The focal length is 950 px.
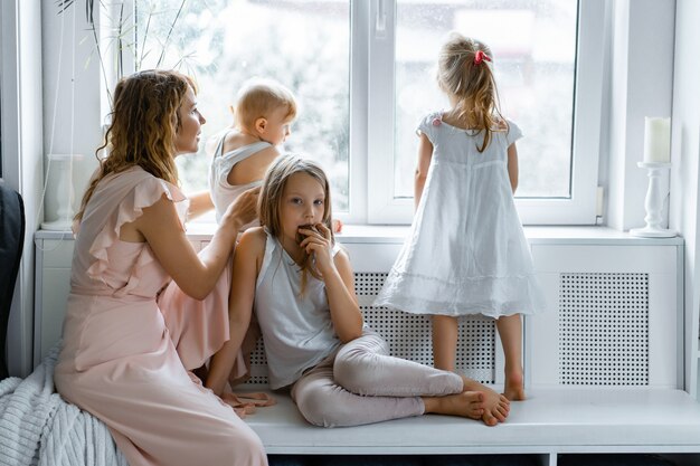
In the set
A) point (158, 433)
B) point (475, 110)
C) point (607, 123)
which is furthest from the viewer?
point (607, 123)

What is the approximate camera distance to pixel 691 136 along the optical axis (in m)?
2.67

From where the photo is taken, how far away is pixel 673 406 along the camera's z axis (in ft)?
8.33

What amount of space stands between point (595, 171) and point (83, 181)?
158 centimetres

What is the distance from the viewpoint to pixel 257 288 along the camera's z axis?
2518 mm

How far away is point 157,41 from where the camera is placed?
2.94m

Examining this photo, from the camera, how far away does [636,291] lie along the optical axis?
108 inches

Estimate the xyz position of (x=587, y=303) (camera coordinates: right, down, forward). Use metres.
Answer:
(0.68, 0.20, 2.74)

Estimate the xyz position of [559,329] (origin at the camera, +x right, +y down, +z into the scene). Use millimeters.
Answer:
(602, 276, 2732)

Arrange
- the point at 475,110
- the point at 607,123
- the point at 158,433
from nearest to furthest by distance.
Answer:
the point at 158,433 → the point at 475,110 → the point at 607,123

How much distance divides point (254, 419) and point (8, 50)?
1174 mm

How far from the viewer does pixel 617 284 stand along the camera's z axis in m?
2.74

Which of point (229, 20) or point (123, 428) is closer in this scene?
point (123, 428)

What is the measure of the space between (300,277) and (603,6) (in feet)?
4.25

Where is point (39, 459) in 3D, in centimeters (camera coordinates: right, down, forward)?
(-67, 49, 206)

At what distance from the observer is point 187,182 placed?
3.05m

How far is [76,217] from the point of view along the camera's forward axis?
7.74 ft

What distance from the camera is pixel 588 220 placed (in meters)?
3.04

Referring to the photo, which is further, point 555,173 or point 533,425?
point 555,173

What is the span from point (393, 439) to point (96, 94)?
134 cm

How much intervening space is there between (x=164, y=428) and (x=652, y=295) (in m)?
1.43

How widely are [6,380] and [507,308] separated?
1.29 metres
